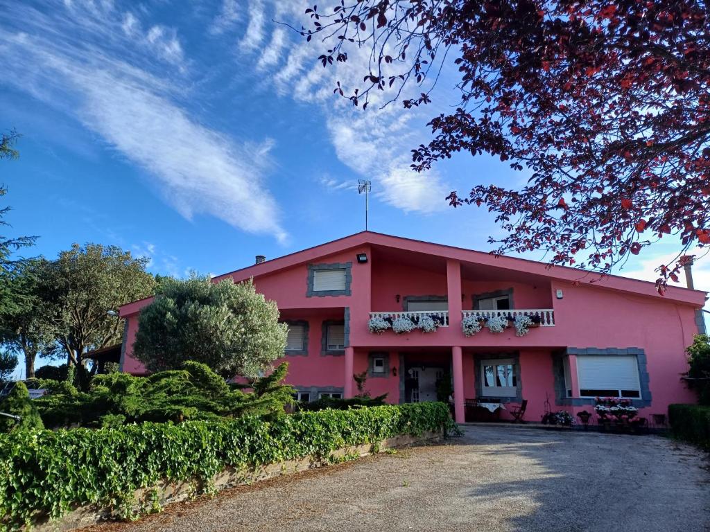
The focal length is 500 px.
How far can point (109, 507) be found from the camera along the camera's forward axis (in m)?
5.13

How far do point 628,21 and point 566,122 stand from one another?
1.72 metres

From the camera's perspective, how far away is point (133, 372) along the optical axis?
18375 mm

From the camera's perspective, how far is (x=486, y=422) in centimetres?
1622

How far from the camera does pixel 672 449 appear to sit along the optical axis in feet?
34.8

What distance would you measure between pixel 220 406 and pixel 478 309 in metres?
13.1

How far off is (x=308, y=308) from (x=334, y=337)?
1689 millimetres

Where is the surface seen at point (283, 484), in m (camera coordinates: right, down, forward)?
(-0.98, 3.02, 6.84)

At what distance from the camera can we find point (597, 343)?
15.7 m

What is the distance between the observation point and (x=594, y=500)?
6.23 meters

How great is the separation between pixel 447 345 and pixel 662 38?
13.1 m

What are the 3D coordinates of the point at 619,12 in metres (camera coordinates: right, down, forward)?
(2.24, -2.15, 4.20)

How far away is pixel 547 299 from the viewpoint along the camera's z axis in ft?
57.9

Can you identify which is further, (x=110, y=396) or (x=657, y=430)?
(x=657, y=430)

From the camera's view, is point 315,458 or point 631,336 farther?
point 631,336

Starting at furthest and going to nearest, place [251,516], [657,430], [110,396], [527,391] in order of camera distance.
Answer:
[527,391], [657,430], [110,396], [251,516]

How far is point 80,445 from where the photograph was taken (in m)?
4.91

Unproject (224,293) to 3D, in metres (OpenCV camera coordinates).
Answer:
(-3.87, 0.82, 14.78)

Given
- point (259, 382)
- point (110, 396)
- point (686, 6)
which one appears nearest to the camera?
point (686, 6)

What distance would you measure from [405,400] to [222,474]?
1266cm

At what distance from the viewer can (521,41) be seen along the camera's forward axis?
4.59 metres

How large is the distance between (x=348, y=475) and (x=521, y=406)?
34.9ft

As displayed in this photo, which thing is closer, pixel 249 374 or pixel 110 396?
pixel 110 396
